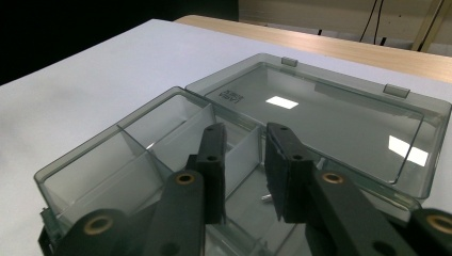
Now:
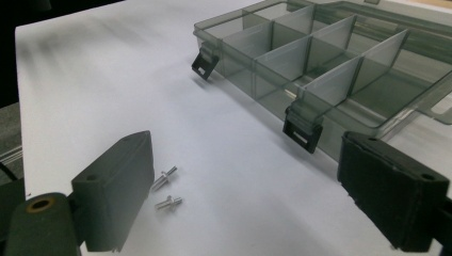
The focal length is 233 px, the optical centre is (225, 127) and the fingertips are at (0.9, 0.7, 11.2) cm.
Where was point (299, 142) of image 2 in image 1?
out of view
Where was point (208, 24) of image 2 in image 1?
[52, 168]
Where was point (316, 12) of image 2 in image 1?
[216, 115]
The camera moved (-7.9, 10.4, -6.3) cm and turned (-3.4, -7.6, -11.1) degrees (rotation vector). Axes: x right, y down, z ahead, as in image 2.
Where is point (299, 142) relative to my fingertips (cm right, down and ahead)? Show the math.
Match in image 1: out of view, so can't triangulate
Estimated depth ≈ 16.0 cm
Right of the camera = (x - centre x) · depth / focal length = (299 - 225) · 16.0 / 233 = 5.1 cm
Down from the camera = (y - centre y) · depth / focal length = (142 - 127) · 16.0 / 233 = 1.0 cm
Offset = (right, down, depth) - fingertips = (5.1, 1.0, 16.0) - (0.9, 0.7, 11.2) = (4.2, 0.3, 4.8) cm
Between the fingers? no
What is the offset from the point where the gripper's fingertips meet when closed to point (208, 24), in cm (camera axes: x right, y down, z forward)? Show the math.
Match in image 1: (52, 168)
Lens distortion: small
With the camera's turn undone = (52, 168) rotated by (3.4, 7.6, 11.1) degrees = (94, 123)
Disparity in x = 94 - 208 = -114 px
Pixels from centre = 94 - 225 = -131 px
Depth = (focal length · move right - pixels from centre · move ahead) / disparity = (233 · (-7.9) - (-131) · (-6.3)) / (-114) = (-1840.7 - 825.3) / (-114) = -2666 / (-114) = 23.4 cm
Right of the camera = (x - centre x) · depth / focal length = (208 - 225) · 23.4 / 233 = -1.7 cm
Down from the camera = (y - centre y) · depth / focal length = (24 - 127) · 23.4 / 233 = -10.3 cm
Offset = (right, down, depth) - fingertips = (-1.7, -10.3, 23.4) - (0.9, 0.7, 11.2) = (-2.6, -11.0, 12.2) cm
Between the fingers? no
